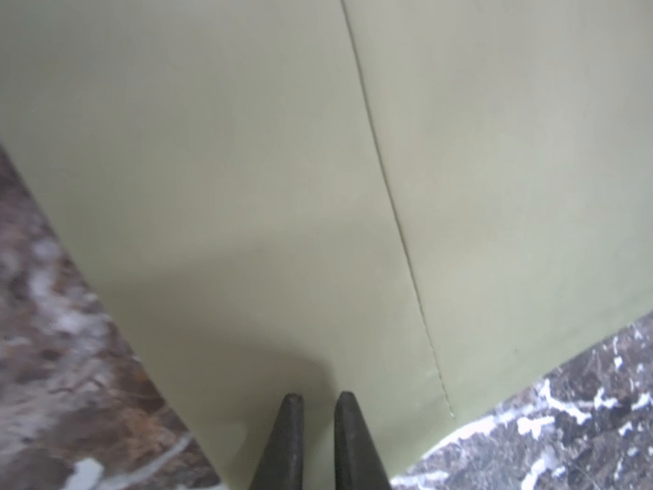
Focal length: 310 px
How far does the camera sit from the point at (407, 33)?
I'd say 0.098 metres.
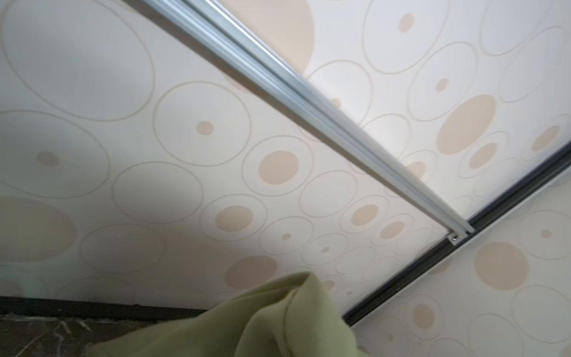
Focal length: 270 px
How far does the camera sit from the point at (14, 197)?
I'd say 0.314 metres.
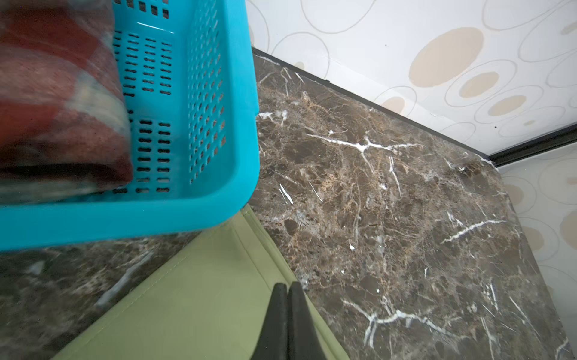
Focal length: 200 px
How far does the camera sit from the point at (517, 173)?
I'd say 0.559 metres.
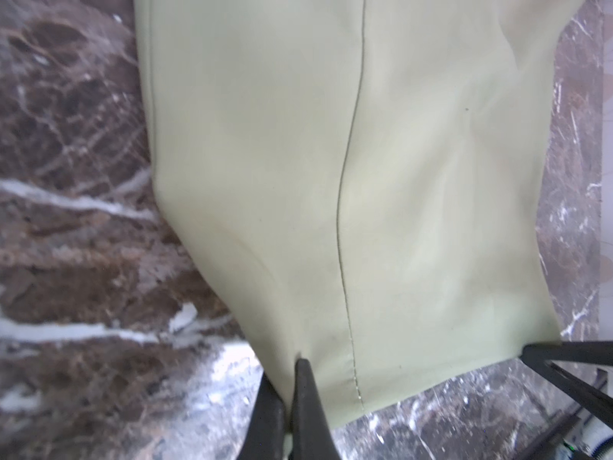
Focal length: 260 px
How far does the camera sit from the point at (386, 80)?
I'd say 0.146 metres.
